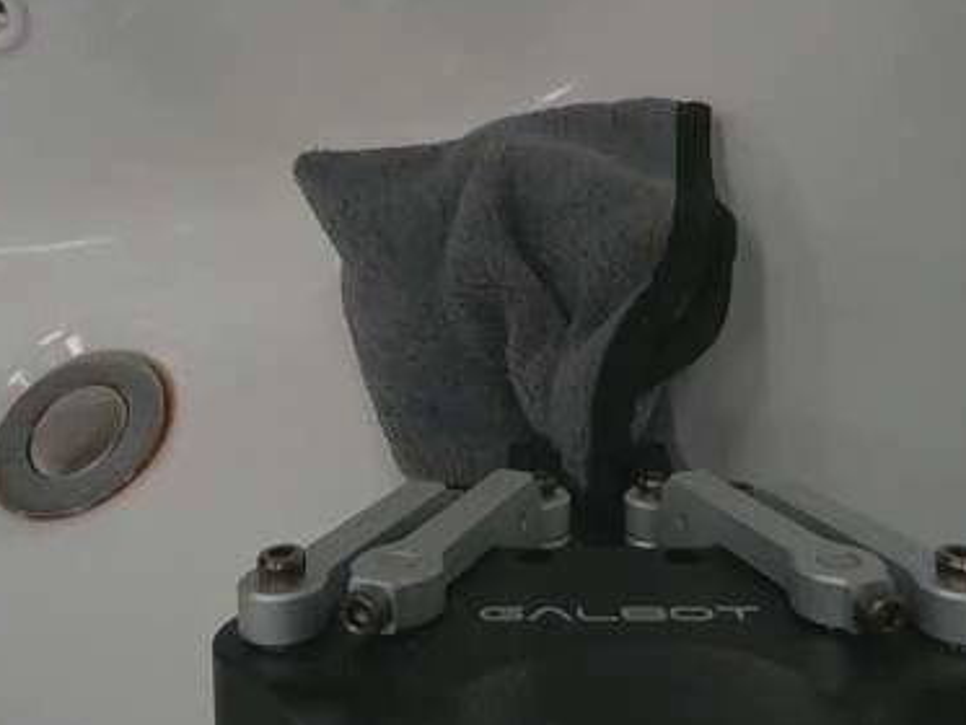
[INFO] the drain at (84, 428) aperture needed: 5.9 cm
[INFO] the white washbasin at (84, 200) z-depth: 32.5 cm
